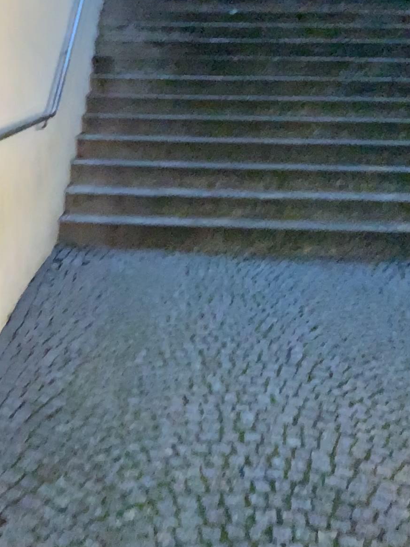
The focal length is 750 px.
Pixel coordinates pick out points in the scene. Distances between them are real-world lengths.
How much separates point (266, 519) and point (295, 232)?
297cm

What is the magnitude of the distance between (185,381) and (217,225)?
212 centimetres

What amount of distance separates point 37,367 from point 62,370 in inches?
3.8

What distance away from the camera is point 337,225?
4895 mm

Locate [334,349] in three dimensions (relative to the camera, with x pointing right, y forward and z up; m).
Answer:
(0.54, 3.21, -0.32)

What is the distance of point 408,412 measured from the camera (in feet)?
8.75

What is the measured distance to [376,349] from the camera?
323 centimetres

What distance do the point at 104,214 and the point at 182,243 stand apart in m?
0.57

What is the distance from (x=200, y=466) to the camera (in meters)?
2.26

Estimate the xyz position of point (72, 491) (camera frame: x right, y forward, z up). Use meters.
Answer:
(-0.37, 2.07, -0.60)

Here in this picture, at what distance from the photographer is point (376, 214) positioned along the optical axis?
16.5ft

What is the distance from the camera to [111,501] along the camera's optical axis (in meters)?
2.04

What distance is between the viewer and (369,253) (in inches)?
181

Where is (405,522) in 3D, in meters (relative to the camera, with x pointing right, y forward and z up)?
(0.53, 2.04, -0.66)

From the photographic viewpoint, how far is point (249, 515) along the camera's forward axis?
6.68ft

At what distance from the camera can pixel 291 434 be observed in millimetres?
2485
